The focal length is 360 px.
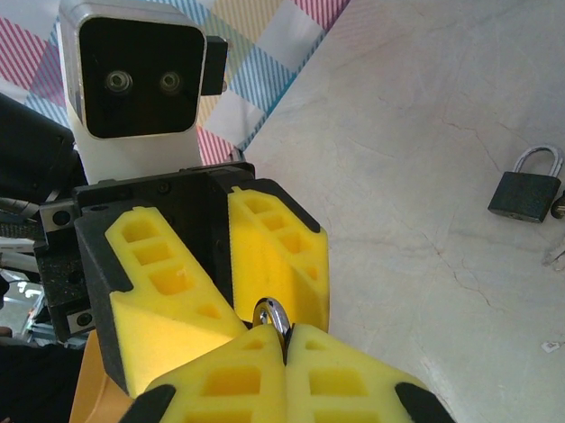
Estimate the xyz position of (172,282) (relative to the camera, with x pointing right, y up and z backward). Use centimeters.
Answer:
(-3.2, -2.0, -10.1)

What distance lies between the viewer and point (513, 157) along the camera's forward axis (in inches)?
9.72

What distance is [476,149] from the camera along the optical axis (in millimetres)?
272

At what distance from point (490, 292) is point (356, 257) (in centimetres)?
12.2

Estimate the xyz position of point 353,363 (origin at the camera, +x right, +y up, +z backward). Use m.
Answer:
(0.014, -0.030, -0.070)

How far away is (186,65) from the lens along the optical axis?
13.2cm

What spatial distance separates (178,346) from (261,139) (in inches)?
21.33

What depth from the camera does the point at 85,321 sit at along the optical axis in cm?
14.9

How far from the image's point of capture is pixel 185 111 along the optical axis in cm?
14.4

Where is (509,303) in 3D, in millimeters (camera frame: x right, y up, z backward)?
(137, -56, -213)

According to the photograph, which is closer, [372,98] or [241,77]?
[372,98]

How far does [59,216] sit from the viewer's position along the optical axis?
13.6cm

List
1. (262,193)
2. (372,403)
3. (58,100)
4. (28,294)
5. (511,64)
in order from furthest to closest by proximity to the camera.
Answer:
(28,294)
(58,100)
(511,64)
(262,193)
(372,403)

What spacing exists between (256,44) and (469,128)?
425mm

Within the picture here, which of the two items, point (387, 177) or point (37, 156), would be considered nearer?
point (37, 156)

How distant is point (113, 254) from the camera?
0.101 meters

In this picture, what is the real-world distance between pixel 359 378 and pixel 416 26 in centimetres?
41.9

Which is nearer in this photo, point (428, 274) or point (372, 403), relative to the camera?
point (372, 403)

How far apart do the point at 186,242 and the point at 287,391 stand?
0.352ft

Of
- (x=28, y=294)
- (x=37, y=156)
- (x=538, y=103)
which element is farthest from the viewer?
(x=28, y=294)

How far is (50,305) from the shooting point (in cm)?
13.5

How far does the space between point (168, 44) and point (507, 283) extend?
22.8cm

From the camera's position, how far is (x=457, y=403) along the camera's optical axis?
215 mm
